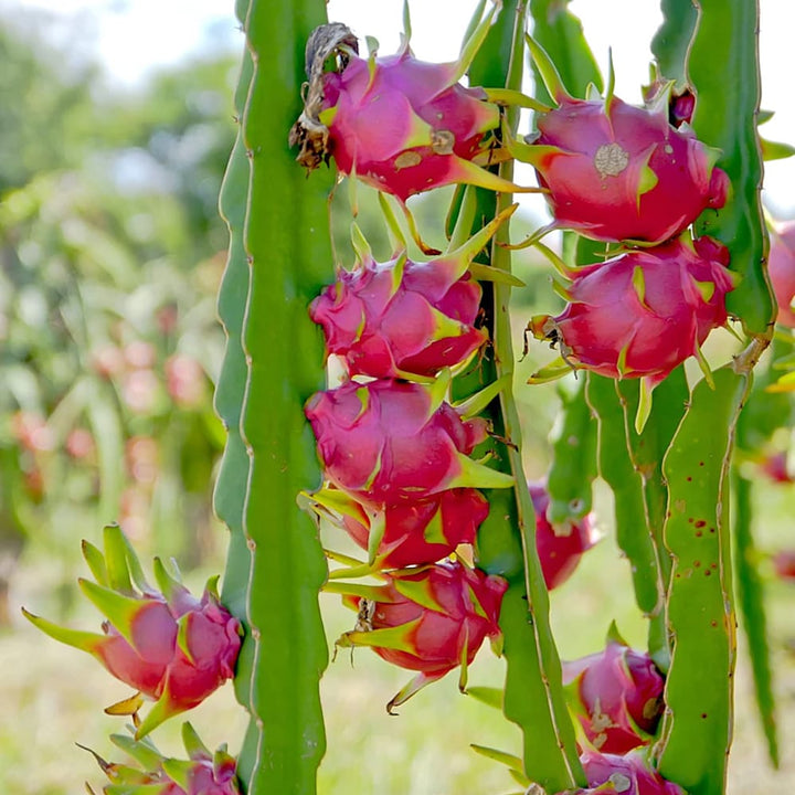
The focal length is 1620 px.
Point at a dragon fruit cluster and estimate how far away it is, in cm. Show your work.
Pixel: (406, 359)
Edge pixels: (390, 61), (423, 685)
Apparent span = √((423 − 390)² + (685 − 61)²) = 625 px
True span ≈ 33.9 cm
Distance = focal length × true span ÷ apparent span = 1620 × 33.9 ÷ 625 = 87.9 cm
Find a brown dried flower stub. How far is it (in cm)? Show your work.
Pixel: (314, 89)
Edge pixels: (304, 166), (335, 22)
Apparent span = √((335 − 304)² + (166 − 22)²) = 147 px
True span ≈ 8.0 cm
Distance = focal length × true span ÷ apparent span = 1620 × 8.0 ÷ 147 = 88.2 cm
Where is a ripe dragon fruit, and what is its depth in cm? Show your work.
Pixel: (396, 117)
Edge pixels: (308, 91), (502, 157)
Apparent span = √((502 − 308)² + (157 − 91)²) = 205 px
True span ≈ 11.0 cm
Distance = focal length × true span ÷ apparent span = 1620 × 11.0 ÷ 205 = 86.9 cm
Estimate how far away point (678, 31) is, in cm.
105.5
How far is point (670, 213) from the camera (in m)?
0.887
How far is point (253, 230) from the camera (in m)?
0.894
